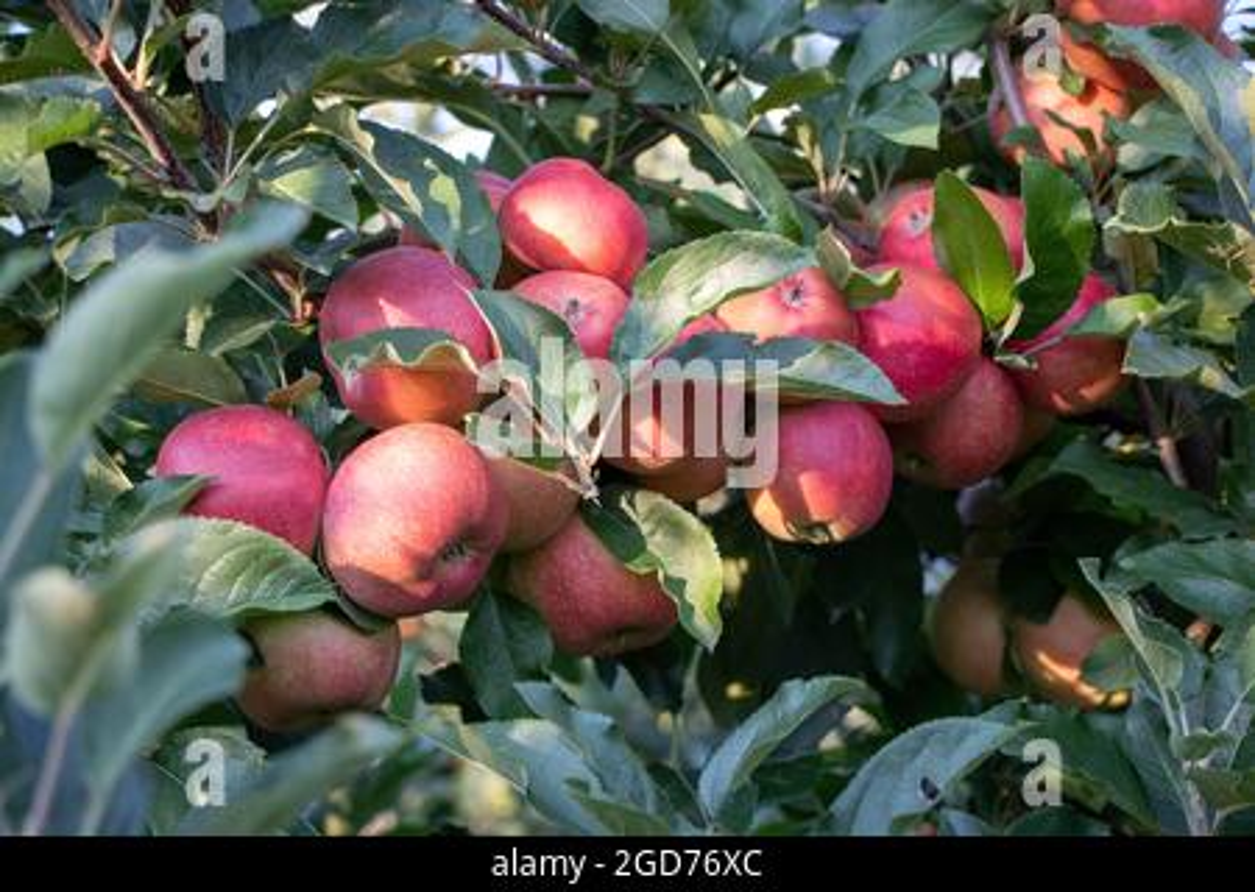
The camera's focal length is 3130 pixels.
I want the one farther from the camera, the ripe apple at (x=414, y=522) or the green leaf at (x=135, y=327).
That's the ripe apple.
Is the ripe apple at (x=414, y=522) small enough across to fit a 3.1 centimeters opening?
No.
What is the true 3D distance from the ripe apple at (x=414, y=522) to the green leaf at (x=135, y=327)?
About 37.6 centimeters.
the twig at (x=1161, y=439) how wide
I'd estimate 0.8 centimeters.
